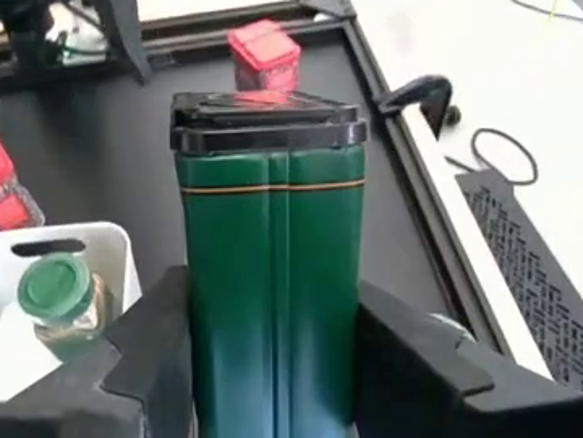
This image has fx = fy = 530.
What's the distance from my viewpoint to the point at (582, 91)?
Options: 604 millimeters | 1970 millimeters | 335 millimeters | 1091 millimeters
1970 millimeters
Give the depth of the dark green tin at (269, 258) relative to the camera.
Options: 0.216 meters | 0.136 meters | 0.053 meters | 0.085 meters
0.085 meters
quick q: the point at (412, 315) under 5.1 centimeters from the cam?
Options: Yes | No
No
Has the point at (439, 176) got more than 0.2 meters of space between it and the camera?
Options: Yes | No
Yes
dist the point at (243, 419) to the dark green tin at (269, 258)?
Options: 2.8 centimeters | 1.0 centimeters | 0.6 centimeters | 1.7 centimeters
2.8 centimeters
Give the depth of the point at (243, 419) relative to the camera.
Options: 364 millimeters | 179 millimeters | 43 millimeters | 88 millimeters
88 millimeters
